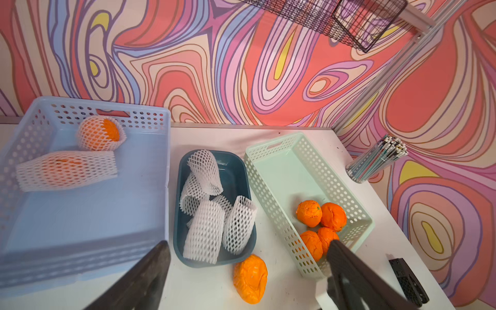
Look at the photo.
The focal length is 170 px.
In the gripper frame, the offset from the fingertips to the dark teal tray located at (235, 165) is 37 millimetres left, 160 millimetres down and 350 millimetres forward.
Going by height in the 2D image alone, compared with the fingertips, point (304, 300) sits lower.
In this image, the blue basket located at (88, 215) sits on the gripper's left.
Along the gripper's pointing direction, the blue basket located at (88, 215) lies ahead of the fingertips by 190 millimetres.
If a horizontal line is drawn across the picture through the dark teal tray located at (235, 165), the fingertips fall below it.
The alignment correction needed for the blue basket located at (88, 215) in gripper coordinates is 316 millimetres left and 169 millimetres down.
